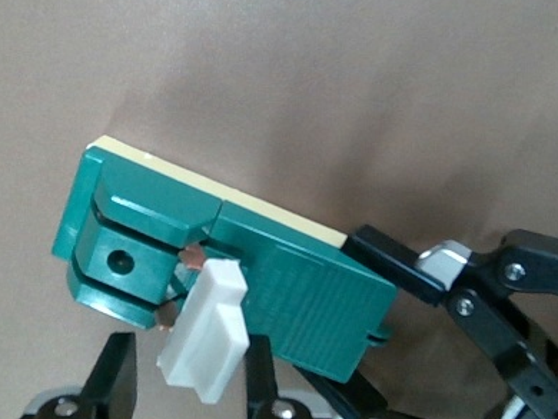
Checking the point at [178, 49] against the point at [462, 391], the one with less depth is the point at [178, 49].
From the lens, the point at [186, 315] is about 16.0cm away.
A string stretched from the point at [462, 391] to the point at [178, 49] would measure 17.7cm.
